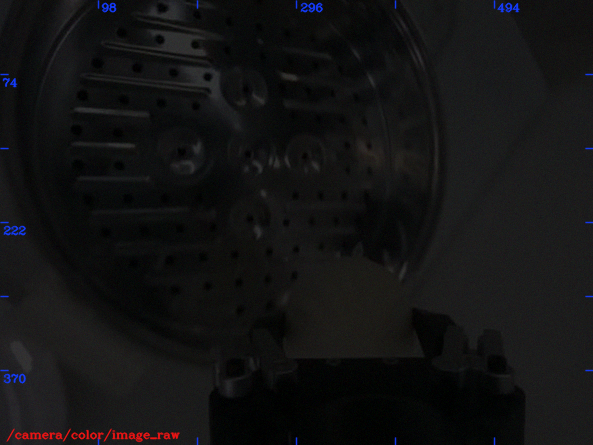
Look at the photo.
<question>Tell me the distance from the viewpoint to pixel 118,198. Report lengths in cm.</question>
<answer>Measured from the camera, pixel 118,198 is 29.1 cm away.</answer>
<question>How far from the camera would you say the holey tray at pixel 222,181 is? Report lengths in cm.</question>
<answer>The holey tray at pixel 222,181 has a depth from the camera of 32.0 cm.</answer>
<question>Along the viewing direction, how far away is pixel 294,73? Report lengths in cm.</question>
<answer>Pixel 294,73 lies at roughly 34.2 cm from the camera.</answer>
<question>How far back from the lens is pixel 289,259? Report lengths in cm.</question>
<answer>Pixel 289,259 sits 34.5 cm from the camera.</answer>
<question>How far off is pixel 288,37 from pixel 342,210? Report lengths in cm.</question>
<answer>The segment joining pixel 342,210 and pixel 288,37 has a length of 15.4 cm.</answer>
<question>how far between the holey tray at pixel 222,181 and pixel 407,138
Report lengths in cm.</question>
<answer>The vector from the holey tray at pixel 222,181 to pixel 407,138 has a length of 16.1 cm.</answer>
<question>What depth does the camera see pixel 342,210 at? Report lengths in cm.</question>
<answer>Relative to the camera, pixel 342,210 sits at a depth of 36.1 cm.</answer>
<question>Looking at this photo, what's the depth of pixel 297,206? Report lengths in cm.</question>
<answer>The distance between the lens and pixel 297,206 is 34.4 cm.</answer>
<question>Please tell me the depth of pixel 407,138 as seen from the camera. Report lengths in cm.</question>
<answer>Looking through the camera, pixel 407,138 is about 34.2 cm away.</answer>
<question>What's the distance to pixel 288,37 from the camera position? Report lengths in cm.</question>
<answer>From the lens, pixel 288,37 is about 34.0 cm away.</answer>
